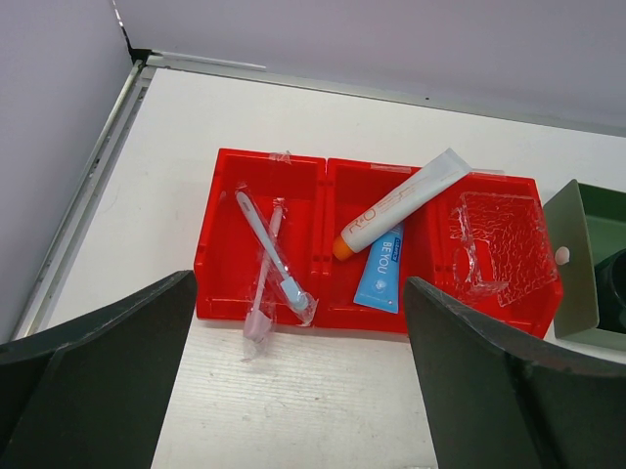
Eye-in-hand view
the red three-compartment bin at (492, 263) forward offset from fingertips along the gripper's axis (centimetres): 19.4
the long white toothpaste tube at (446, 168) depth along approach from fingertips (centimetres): 23.3
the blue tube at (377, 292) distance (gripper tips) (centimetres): 26.1
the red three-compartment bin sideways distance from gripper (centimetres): right: 22.3
